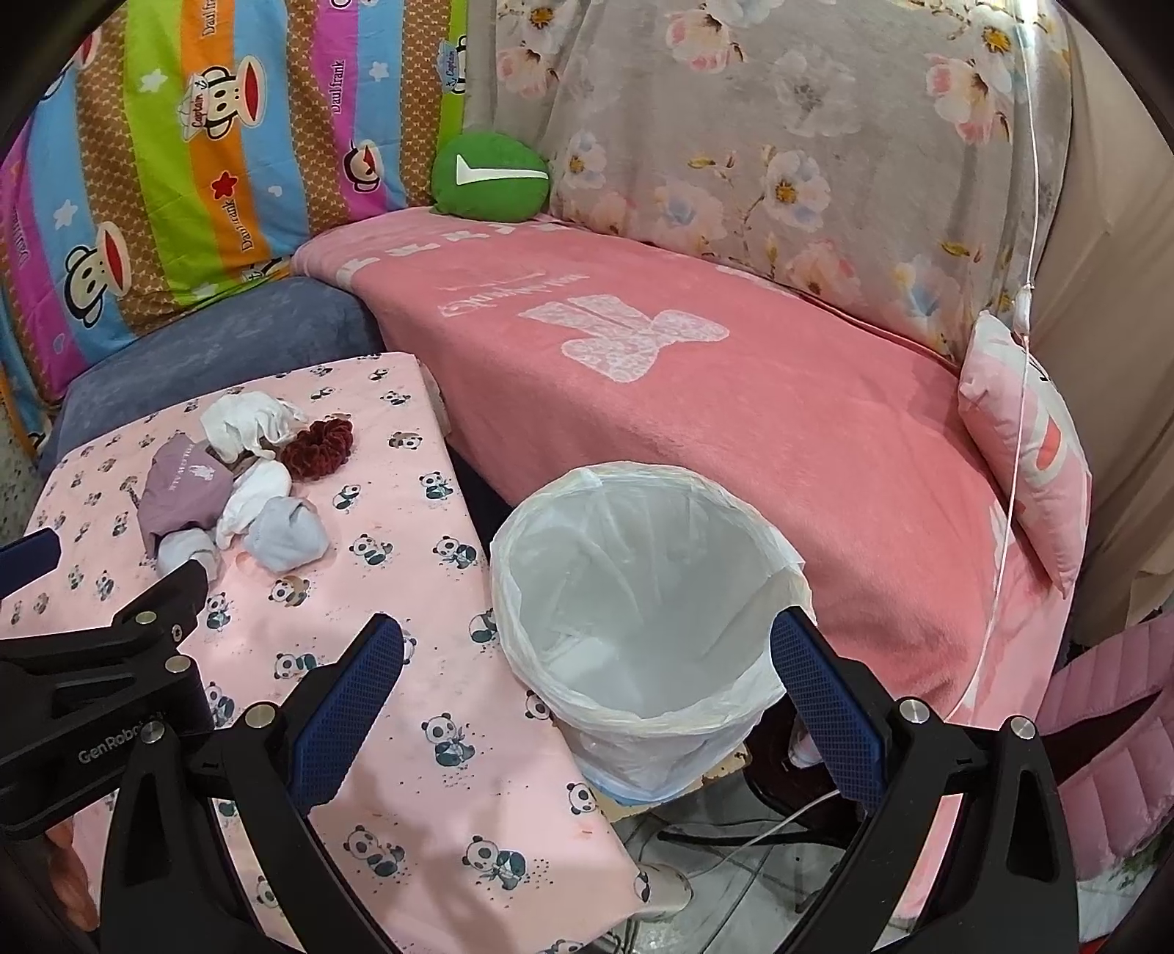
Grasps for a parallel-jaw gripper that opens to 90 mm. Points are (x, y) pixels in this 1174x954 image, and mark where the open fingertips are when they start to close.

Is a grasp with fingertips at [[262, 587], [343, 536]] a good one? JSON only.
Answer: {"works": false, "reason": "slips"}

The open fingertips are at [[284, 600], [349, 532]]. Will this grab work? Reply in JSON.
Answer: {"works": false, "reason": "slips"}

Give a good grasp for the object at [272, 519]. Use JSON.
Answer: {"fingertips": [[244, 572], [334, 520]]}

